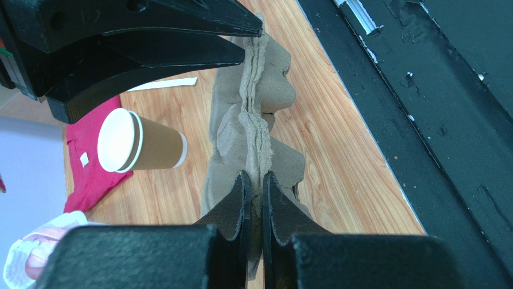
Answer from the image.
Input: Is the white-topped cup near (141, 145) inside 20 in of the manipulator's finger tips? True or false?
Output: true
